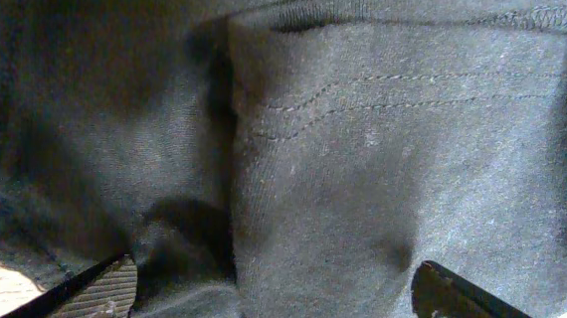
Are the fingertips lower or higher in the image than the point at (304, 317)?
higher

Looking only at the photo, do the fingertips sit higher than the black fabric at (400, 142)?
no

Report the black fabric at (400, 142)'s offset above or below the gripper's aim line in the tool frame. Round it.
up by 0.04 metres

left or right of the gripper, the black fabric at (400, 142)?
right

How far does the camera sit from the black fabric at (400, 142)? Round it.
about 0.09 metres

